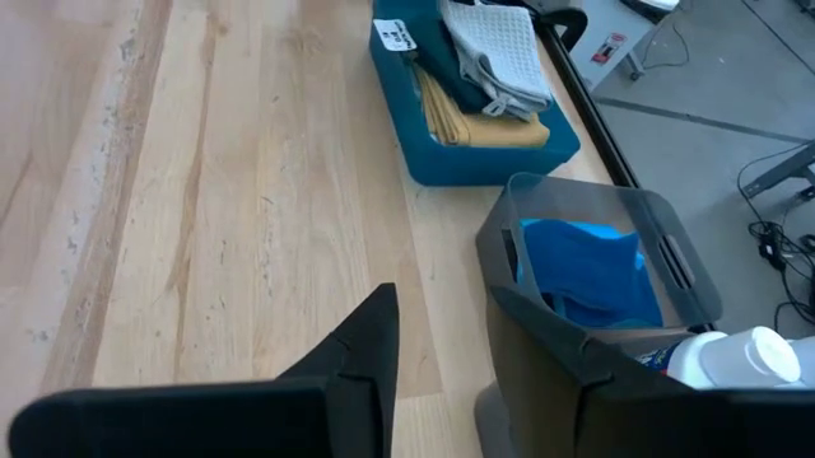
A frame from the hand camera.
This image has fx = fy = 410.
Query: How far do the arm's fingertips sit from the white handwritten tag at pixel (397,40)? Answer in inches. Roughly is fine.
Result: 16
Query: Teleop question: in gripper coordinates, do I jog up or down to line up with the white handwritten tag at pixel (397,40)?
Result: up
